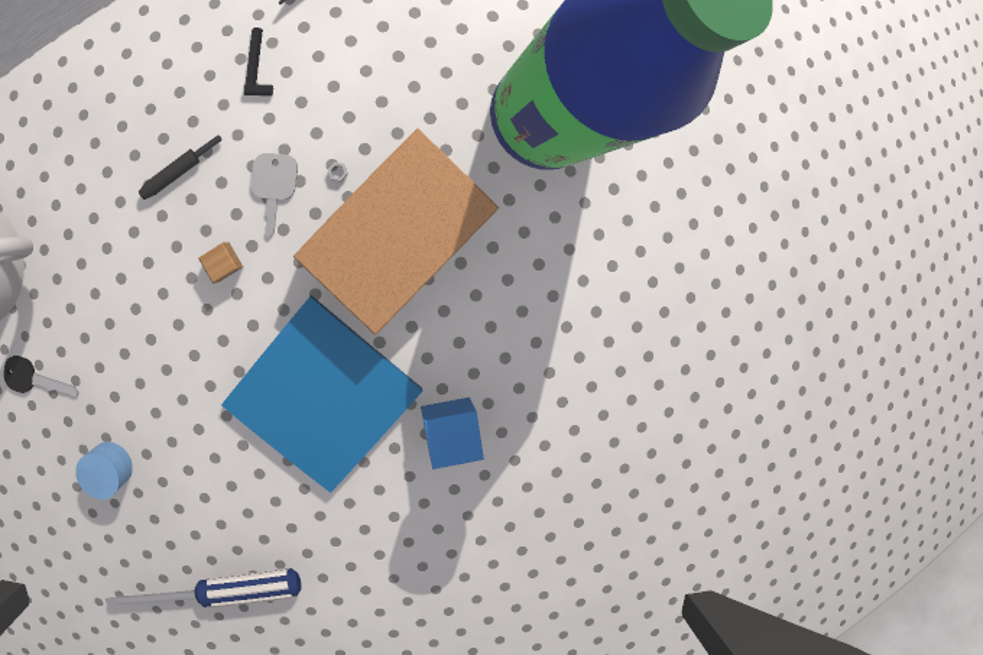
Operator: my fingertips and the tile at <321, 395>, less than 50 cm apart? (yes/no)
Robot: Yes.
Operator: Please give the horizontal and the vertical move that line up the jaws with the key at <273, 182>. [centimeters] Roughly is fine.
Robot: left 6; up 9
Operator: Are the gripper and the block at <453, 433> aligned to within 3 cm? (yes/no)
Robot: No.
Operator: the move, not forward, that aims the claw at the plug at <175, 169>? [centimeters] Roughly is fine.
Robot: left 12; up 10
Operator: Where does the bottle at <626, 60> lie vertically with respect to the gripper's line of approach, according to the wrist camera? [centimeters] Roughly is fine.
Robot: up 11
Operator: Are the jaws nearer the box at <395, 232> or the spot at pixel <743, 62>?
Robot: box at <395, 232>
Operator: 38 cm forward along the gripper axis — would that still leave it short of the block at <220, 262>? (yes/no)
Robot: No.
